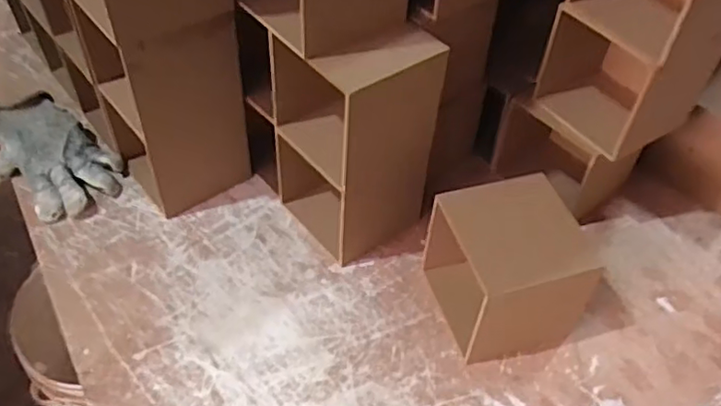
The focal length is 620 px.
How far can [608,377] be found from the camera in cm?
55.3

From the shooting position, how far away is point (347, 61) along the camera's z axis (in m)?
0.493

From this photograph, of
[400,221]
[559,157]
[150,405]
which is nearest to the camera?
[150,405]

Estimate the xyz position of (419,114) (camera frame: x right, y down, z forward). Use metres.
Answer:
(0.052, -0.078, 0.544)

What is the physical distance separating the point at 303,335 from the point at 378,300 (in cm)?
8.1

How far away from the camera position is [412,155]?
0.585m

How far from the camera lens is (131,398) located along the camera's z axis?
20.62 inches

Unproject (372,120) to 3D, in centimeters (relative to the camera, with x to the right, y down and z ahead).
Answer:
(1.0, -6.8, 50.4)

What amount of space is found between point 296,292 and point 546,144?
1.107ft

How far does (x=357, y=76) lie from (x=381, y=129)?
0.190 feet

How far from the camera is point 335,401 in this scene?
0.530m

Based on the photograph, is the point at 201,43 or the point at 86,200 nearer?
the point at 201,43

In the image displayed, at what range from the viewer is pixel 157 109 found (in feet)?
1.857

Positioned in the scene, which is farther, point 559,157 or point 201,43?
point 559,157

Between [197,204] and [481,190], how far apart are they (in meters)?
0.312

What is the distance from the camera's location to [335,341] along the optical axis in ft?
1.865

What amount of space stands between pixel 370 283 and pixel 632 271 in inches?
10.86

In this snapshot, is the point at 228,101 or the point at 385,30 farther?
the point at 228,101

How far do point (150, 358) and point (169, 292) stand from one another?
7.0 cm

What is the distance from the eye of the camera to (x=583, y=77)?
2.200 ft

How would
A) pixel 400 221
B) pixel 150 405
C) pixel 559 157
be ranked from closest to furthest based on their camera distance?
pixel 150 405
pixel 400 221
pixel 559 157

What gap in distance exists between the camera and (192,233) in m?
0.650

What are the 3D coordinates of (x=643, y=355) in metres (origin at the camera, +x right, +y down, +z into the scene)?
(0.263, 0.142, 0.572)
